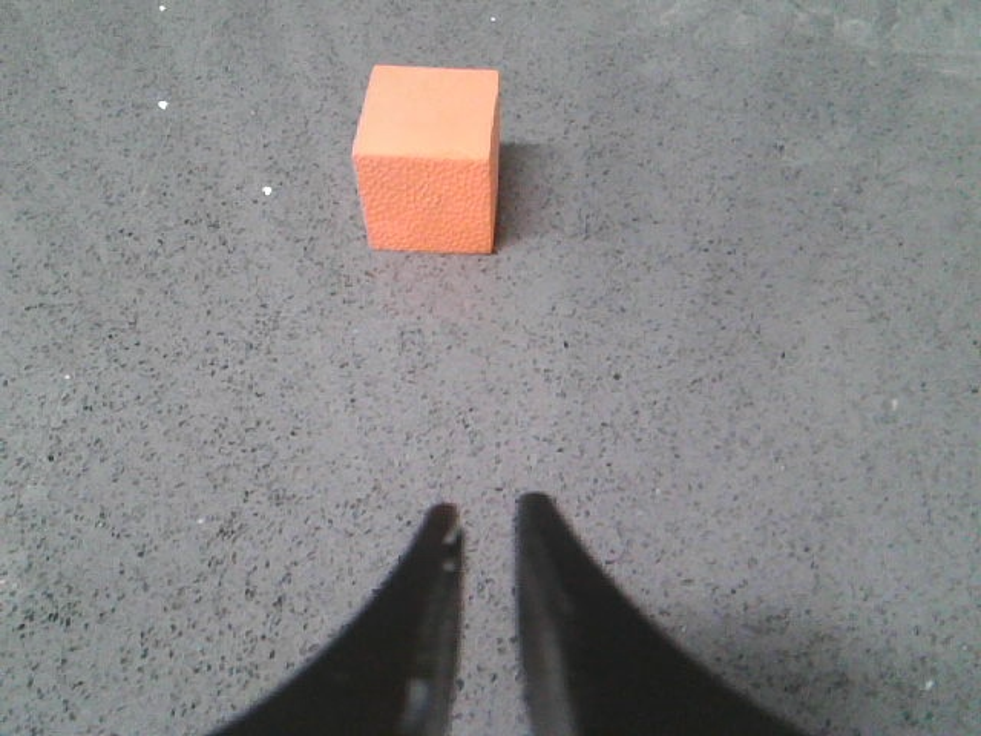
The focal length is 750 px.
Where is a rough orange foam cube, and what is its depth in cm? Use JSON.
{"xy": [426, 141], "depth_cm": 32.4}
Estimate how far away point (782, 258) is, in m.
0.363
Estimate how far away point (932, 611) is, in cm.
27.0
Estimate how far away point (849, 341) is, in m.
0.335
